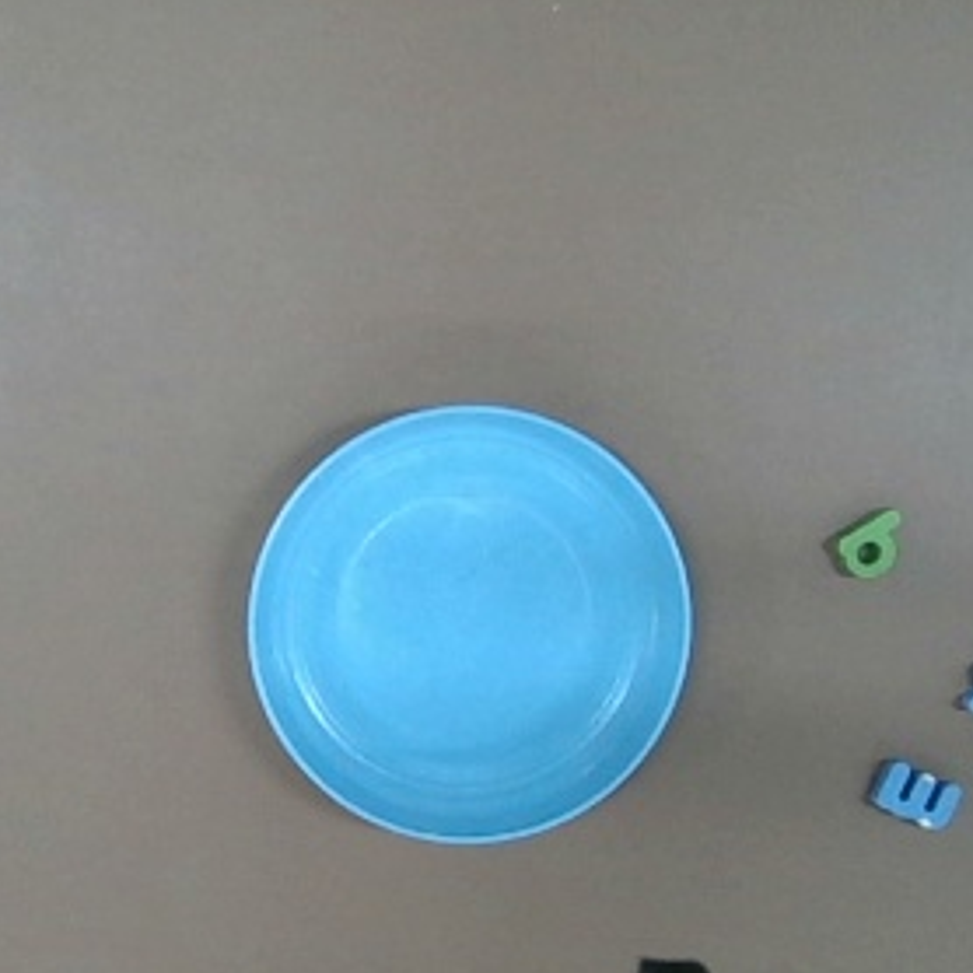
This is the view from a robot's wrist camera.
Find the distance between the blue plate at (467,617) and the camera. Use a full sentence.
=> The blue plate at (467,617) lies at roughly 63.2 cm from the camera.
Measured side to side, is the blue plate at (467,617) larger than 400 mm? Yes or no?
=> no
